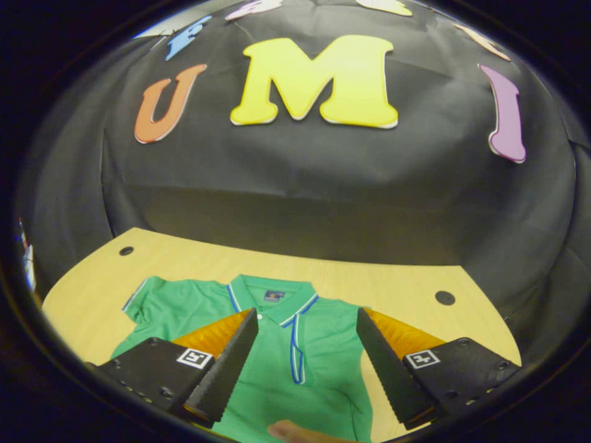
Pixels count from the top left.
Give me the range from the camera to the point at 284,87. Give it in mm.
=> 320
Distance of the point at 232,141 from the lens (mm)?
=> 385
Tell me how far into the scene the point at 322,135 sits, measured from the camera. Give it in mm.
=> 340
how far away is the point at 354,116 from the camera in this shot
Give it in mm.
=> 309
Report the depth value at the point at 204,357. Give it in mm.
=> 63
Quick one: depth of the point at 466,301 (mm)?
=> 286
